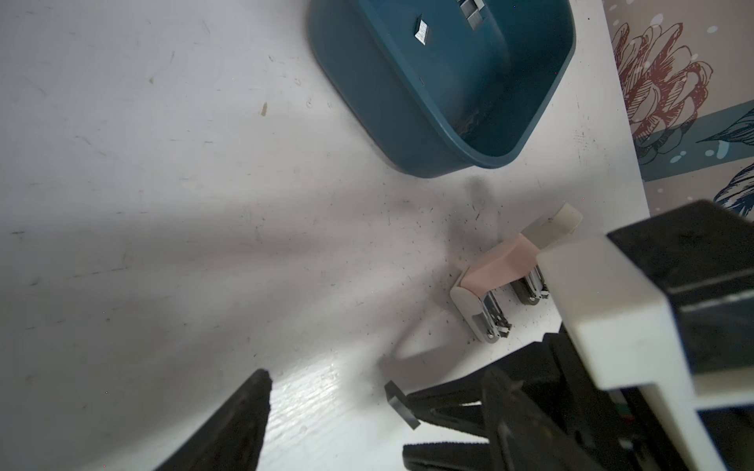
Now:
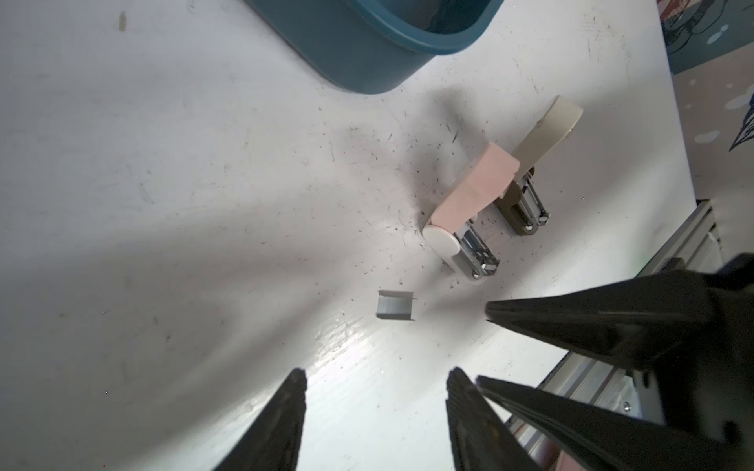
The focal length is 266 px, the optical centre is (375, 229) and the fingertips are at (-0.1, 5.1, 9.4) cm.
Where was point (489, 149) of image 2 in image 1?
[518, 239]
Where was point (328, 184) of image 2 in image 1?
[383, 242]
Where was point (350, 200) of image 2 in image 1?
[397, 258]
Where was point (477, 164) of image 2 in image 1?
[508, 248]
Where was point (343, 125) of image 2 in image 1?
[398, 197]
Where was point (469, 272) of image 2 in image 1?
[484, 331]
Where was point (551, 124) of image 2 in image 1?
[559, 222]
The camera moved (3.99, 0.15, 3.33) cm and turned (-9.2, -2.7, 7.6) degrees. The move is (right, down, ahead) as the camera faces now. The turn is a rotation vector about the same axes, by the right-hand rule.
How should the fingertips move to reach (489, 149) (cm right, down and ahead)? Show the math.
Same point in image 1: (518, 239)
Lens distortion: small
Corrected for the turn = (518, 239) rotated by (9.2, 2.7, -7.6) degrees = (534, 175)
Parallax in x = 534 − 489 = 45 px
Pixels from centre = 534 − 375 = 159 px
Depth = (focal length × move right − pixels from centre × move ahead) / parallax = (266 × 3.99 − 159 × 3.33) / 45 = (1061.34 − 529.47) / 45 = 531.87 / 45 = 11.8 cm
Right of the camera ≈ 5.1 cm
Down from the camera ≈ -3.3 cm
Offset = (right, down, depth) − fingertips = (5.1, -3.3, 11.8) − (-0.1, 5.1, 9.4) = (5.2, -8.4, 2.4) cm
Would closing now pinch that exact spot? no
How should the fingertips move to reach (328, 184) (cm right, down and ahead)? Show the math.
Same point in image 1: (383, 242)
Lens distortion: small
Corrected for the turn = (383, 242) rotated by (9.2, 2.7, -7.6) degrees = (394, 197)
Parallax in x = 394 − 328 = 66 px
Pixels from centre = 394 − 375 = 19 px
Depth = (focal length × move right − pixels from centre × move ahead) / parallax = (266 × 3.99 − 19 × 3.33) / 66 = (1061.34 − 63.27) / 66 = 998.07 / 66 = 15.1 cm
Right of the camera ≈ -2.7 cm
Down from the camera ≈ -2.4 cm
Offset = (right, down, depth) − fingertips = (-2.7, -2.4, 15.1) − (-0.1, 5.1, 9.4) = (-2.6, -7.5, 5.7) cm
Would closing now pinch that exact spot? no
